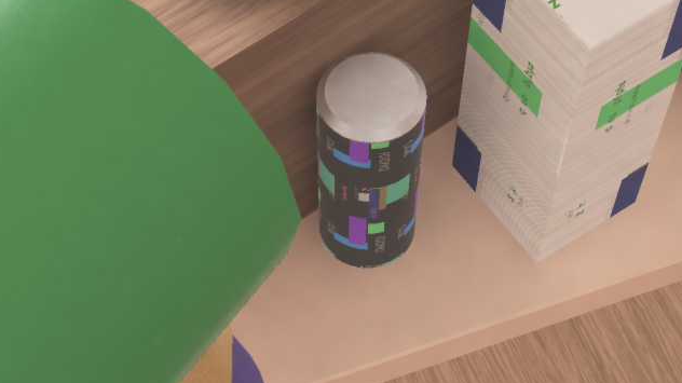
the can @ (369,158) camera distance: 67.2 cm
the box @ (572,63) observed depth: 62.7 cm
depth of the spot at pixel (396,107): 66.6 cm
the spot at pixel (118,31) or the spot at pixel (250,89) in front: the spot at pixel (118,31)
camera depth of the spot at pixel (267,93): 66.6 cm
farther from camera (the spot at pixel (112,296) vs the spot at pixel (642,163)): the spot at pixel (642,163)
